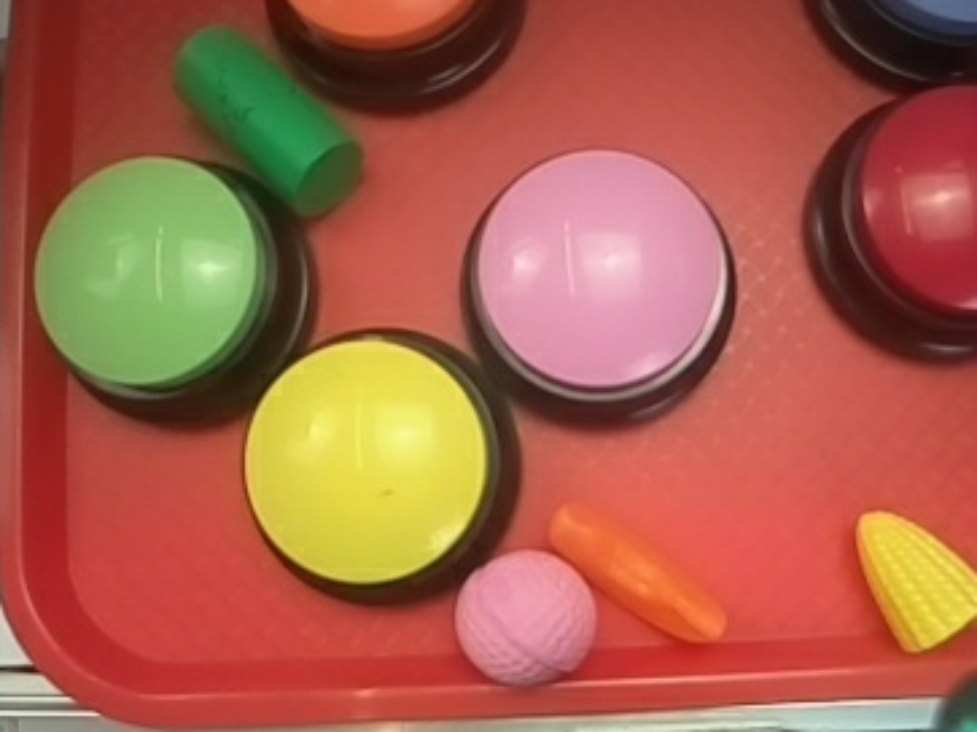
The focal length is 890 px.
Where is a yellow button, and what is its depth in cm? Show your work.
Location: (370, 458)
Endpoints: (297, 362), (454, 571)
Span in pixels = √((454 - 297)² + (571 - 362)²) = 261 px
True span ≈ 7.4 cm
Depth = focal length · true span / span in pixels = 890 · 7.4 / 261 = 25.2 cm
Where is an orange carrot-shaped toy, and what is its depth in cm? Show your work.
Location: (641, 574)
Endpoints: (555, 518), (716, 639)
Span in pixels = √((716 - 555)² + (639 - 518)²) = 201 px
True span ≈ 6.1 cm
Depth = focal length · true span / span in pixels = 890 · 6.1 / 201 = 27.0 cm
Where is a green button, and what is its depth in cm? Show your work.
Location: (160, 273)
Endpoints: (150, 157), (150, 391)
Span in pixels = 391 - 157 = 234 px
True span ≈ 6.8 cm
Depth = focal length · true span / span in pixels = 890 · 6.8 / 234 = 25.9 cm
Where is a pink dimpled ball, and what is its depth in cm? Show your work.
Location: (526, 620)
Endpoints: (456, 617), (596, 617)
Span in pixels = 596 - 456 = 140 px
True span ≈ 4.0 cm
Depth = focal length · true span / span in pixels = 890 · 4.0 / 140 = 25.4 cm
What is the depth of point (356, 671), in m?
0.28
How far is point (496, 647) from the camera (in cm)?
25.1
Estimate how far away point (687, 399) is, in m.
0.29
